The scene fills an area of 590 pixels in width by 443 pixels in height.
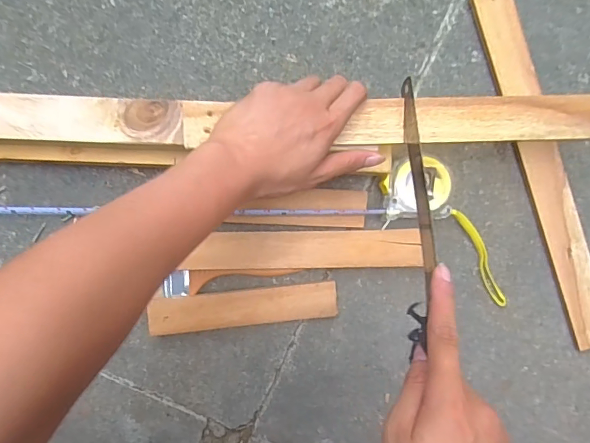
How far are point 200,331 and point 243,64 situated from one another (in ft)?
0.957

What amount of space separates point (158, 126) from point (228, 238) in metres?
0.130

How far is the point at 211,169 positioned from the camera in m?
0.295

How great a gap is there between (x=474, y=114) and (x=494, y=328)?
0.790 feet

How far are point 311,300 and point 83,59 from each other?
356 mm

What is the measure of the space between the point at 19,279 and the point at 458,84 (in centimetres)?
46.4

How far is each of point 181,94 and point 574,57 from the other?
441mm

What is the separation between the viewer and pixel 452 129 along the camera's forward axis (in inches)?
15.13

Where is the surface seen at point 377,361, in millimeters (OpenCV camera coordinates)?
(89, 156, 463)

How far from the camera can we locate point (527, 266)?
483 millimetres

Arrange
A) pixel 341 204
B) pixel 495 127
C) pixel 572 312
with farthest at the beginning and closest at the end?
1. pixel 572 312
2. pixel 341 204
3. pixel 495 127

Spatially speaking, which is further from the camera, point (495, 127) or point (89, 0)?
point (89, 0)

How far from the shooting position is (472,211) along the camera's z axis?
0.477 metres

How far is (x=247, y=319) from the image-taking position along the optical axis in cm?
42.9

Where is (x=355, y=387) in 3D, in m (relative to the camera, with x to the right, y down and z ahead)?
(0.066, 0.185, 0.461)

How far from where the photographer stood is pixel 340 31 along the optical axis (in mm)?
466

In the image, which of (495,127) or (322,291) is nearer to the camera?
(495,127)

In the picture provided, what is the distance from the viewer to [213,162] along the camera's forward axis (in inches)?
11.80

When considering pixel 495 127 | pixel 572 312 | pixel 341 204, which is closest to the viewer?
pixel 495 127

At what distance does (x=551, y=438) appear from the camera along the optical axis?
488 millimetres

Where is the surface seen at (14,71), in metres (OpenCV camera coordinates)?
(-0.302, -0.161, 0.426)

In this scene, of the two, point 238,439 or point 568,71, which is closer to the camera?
point 238,439

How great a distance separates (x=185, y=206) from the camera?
25.0 cm
